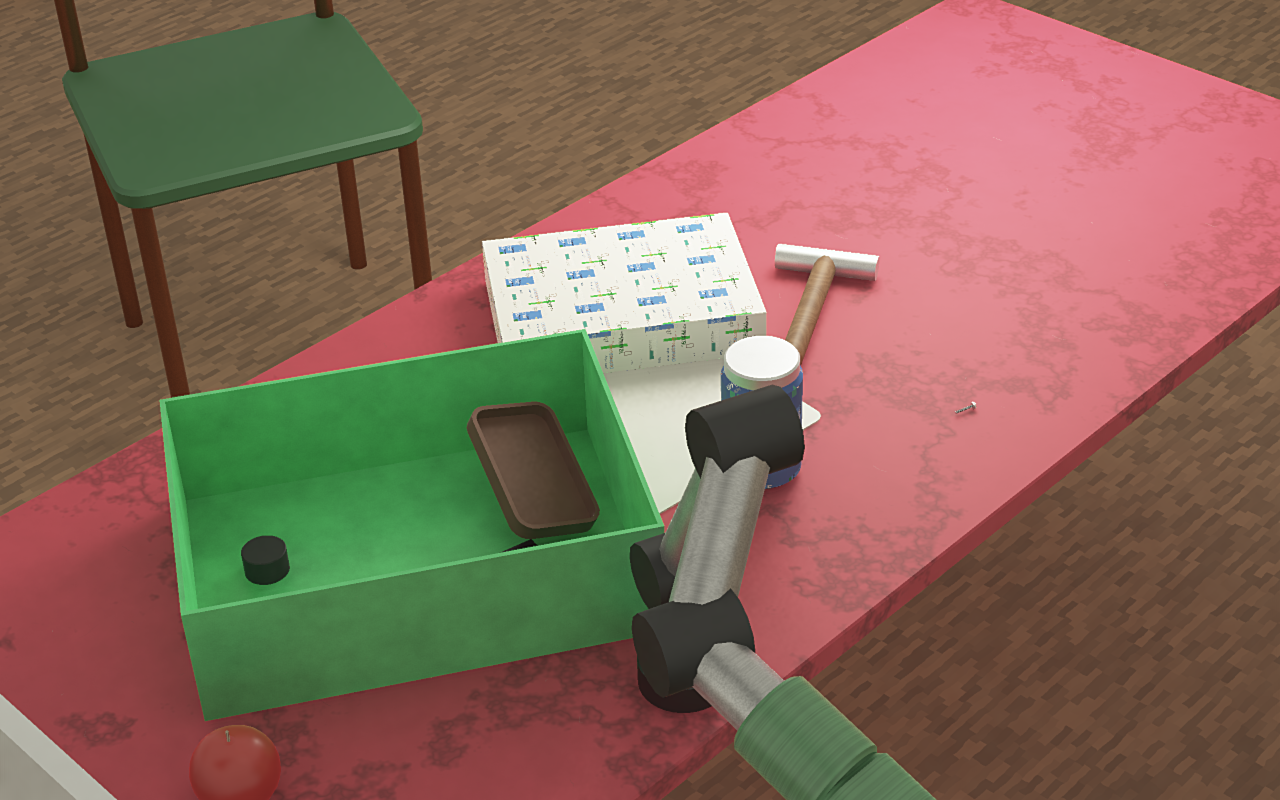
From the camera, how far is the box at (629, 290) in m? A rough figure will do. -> Approximately 2.1 m.
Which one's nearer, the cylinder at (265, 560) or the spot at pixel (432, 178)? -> The cylinder at (265, 560).
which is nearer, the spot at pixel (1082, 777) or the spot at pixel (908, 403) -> The spot at pixel (908, 403).
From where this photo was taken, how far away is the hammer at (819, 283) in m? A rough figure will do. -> Approximately 2.2 m.
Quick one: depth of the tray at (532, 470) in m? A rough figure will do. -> Approximately 1.9 m.
